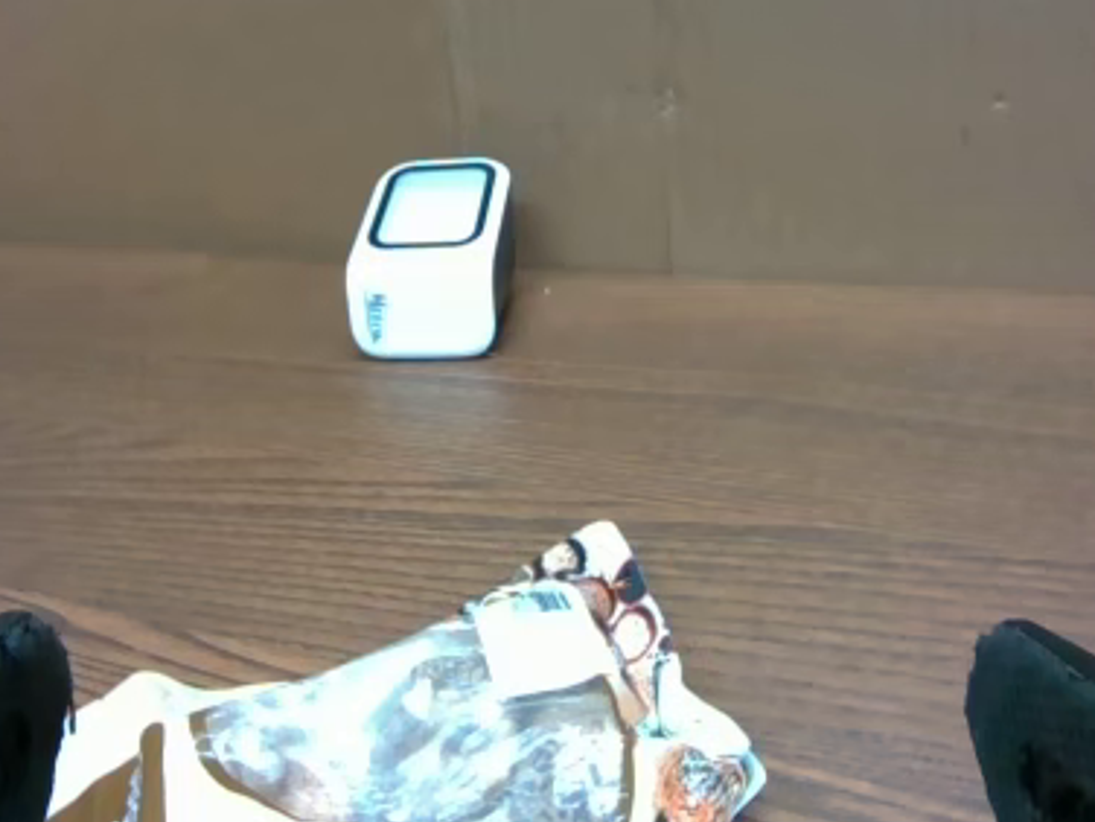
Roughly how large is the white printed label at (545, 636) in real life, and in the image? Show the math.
Actual span ≈ 3.7 cm
Edge pixels: (486, 655), (595, 622)
Apparent span = √((595 - 486)² + (655 - 622)²) = 114 px
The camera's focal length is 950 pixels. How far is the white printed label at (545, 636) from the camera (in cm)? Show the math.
Distance from the camera = focal length · actual span / apparent span = 950 · 3.7 / 114 = 30.8 cm
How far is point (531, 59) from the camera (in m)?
0.625
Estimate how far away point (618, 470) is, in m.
0.444
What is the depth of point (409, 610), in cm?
37.3
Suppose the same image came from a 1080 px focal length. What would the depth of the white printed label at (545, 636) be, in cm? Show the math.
Distance from the camera = focal length · actual span / apparent span = 1080 · 3.7 / 114 = 35.1 cm
